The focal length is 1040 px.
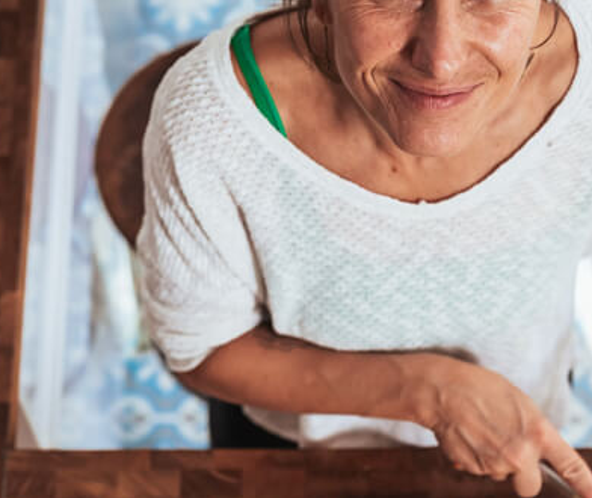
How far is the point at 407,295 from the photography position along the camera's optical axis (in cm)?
117

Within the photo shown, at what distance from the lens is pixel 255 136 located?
3.40ft

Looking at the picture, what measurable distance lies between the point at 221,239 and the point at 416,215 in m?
0.20

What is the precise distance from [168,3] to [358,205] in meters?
1.82

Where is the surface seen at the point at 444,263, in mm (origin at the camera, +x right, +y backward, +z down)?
(163, -1141, 16)

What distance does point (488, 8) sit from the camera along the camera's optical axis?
0.83 m

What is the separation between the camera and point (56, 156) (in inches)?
70.7

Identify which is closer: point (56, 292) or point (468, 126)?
point (468, 126)

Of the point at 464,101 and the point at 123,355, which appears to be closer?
the point at 464,101

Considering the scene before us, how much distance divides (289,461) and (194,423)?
1.22m

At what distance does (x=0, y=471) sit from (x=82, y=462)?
9 centimetres

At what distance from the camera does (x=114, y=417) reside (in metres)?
2.32

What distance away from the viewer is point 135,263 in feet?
7.44

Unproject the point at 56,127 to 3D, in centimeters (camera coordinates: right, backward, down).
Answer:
(-41, -179, -21)

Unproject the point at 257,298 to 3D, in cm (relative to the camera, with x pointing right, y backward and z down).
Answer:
(-5, -121, 6)

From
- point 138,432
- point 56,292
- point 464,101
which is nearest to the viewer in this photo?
point 464,101

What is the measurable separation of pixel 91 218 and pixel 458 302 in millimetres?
1161

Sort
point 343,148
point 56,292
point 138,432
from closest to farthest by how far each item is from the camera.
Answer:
1. point 343,148
2. point 56,292
3. point 138,432

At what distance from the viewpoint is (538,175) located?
43.0 inches

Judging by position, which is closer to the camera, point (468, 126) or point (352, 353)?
point (468, 126)

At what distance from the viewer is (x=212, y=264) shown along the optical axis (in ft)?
3.59

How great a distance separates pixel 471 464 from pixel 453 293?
0.64 feet

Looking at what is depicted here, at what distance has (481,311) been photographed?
1.21m
